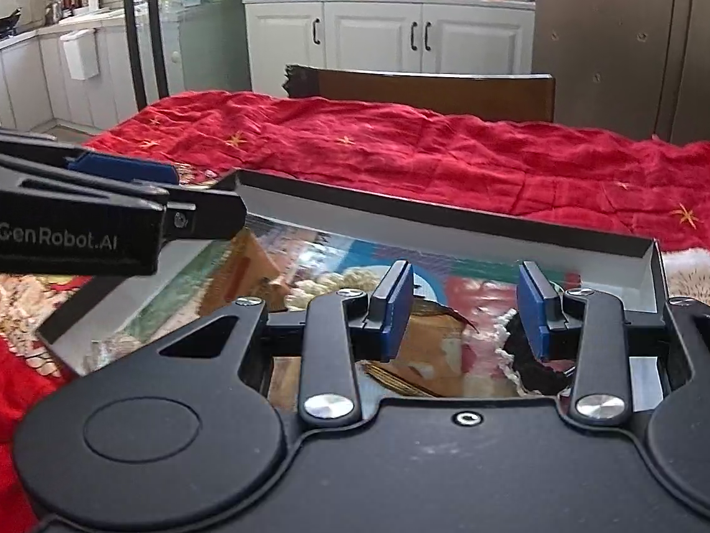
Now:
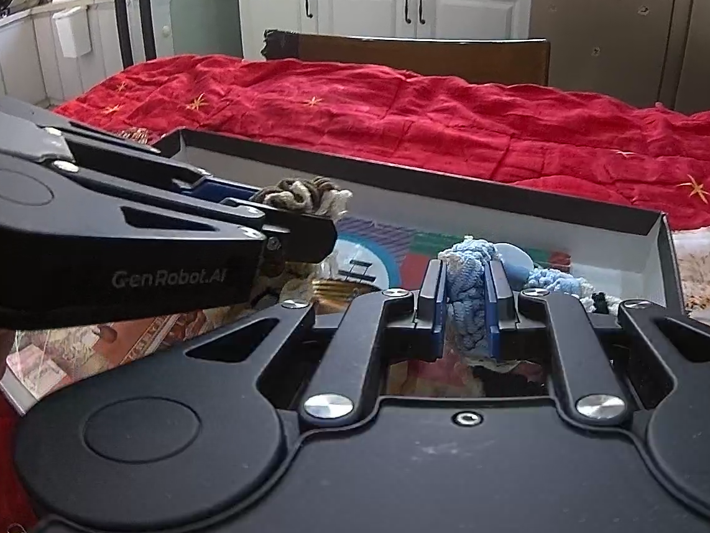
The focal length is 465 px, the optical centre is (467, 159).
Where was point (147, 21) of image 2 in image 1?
[158, 46]
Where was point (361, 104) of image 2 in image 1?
[390, 142]
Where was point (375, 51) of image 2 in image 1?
[393, 87]
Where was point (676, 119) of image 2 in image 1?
[670, 151]
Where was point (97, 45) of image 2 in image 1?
[106, 68]
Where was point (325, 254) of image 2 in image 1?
moved
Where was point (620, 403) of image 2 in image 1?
on the gripper
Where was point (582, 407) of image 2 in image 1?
on the gripper
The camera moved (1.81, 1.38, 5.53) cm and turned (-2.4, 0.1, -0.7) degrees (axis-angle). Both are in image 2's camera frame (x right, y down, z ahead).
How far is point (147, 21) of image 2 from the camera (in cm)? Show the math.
Same point in image 1: (158, 46)
Lens distortion: too large to triangulate
Depth by eye ~ 148.5 cm
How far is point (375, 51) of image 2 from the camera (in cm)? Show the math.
Same point in image 1: (393, 87)
Lens distortion: small
Corrected for the turn = (393, 87) rotated by (2.4, -0.1, 0.7) degrees = (393, 66)
Disparity in x = 393 - 375 = 18 px
Pixels from centre = 393 - 467 = -74 px
Depth = (focal length * move right - pixels from centre * move ahead) / disparity = (465 * 1.81 - (-74) * 5.53) / 18 = (841.65 - (-409.22)) / 18 = 1250.87 / 18 = 69.5 cm
